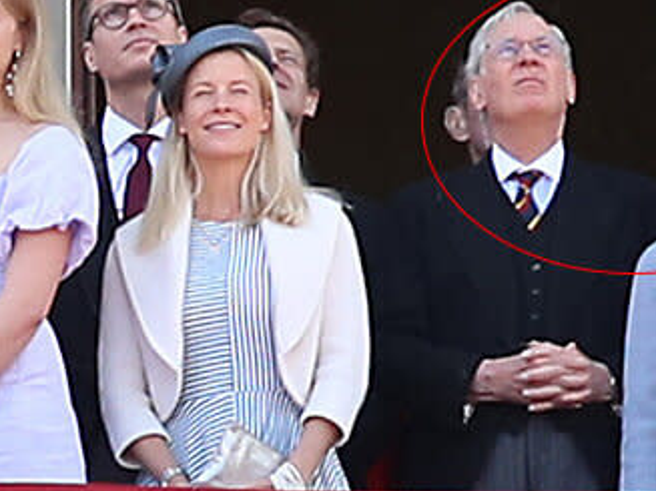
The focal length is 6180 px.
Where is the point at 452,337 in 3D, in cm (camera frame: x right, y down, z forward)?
(26, 19, 1277)

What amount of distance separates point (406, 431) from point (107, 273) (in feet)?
3.32

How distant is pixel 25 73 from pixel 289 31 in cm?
226

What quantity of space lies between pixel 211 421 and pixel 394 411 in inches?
45.7

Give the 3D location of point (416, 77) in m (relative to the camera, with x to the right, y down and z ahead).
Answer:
(0.36, -0.68, 25.05)

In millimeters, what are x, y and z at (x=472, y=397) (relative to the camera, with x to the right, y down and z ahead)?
(292, 308, 12463)

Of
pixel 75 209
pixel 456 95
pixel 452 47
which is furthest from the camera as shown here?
pixel 452 47

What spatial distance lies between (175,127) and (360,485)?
118cm

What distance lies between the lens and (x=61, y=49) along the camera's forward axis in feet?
49.0

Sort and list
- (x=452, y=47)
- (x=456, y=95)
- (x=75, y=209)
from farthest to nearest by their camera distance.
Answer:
(x=452, y=47), (x=456, y=95), (x=75, y=209)

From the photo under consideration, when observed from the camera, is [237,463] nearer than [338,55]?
Yes

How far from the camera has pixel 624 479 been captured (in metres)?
12.1

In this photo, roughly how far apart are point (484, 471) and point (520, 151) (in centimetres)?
87

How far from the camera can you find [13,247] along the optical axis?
37.3ft

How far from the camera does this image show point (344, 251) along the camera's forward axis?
1200 cm

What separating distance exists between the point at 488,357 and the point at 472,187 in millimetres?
578

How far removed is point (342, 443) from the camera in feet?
40.4

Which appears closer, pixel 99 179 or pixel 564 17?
pixel 99 179

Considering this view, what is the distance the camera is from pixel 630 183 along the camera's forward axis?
13111 millimetres

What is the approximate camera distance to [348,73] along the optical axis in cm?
2496

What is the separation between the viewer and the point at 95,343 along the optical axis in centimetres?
1248

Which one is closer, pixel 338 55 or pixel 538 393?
pixel 538 393

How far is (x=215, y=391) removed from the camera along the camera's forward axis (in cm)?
1178
